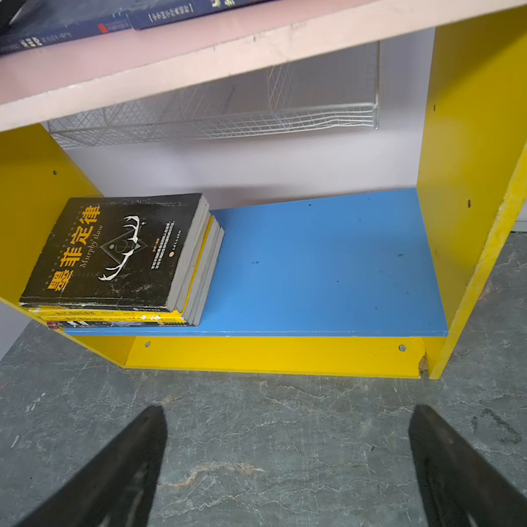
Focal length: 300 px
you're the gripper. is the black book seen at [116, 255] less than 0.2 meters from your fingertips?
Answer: no
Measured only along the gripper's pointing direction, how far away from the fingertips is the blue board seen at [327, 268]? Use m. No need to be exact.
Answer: 0.26 meters
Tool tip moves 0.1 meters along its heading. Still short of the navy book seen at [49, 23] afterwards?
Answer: yes
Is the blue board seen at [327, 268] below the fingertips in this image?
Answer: no
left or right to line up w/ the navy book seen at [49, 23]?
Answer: left
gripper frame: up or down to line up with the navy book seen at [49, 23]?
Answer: up
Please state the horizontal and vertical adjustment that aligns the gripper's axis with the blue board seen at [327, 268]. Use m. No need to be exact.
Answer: 0.05 meters right, 0.09 meters down
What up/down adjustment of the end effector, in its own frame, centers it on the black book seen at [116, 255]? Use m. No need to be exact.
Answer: 0.08 meters down
